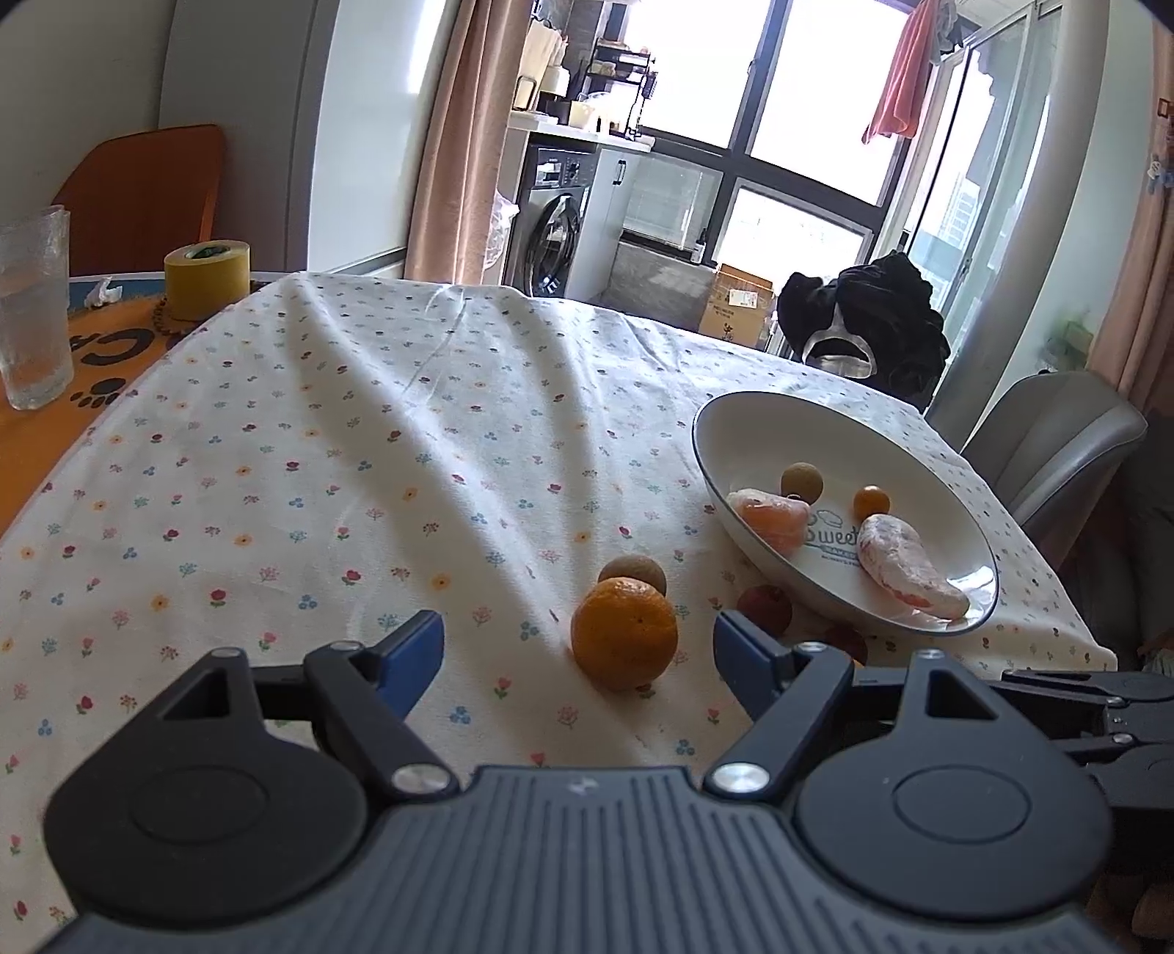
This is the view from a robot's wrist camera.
Q: In the real world, how wide is the dimpled mandarin @ (624, 632)? [inches]
A: Something like 1.5 in.
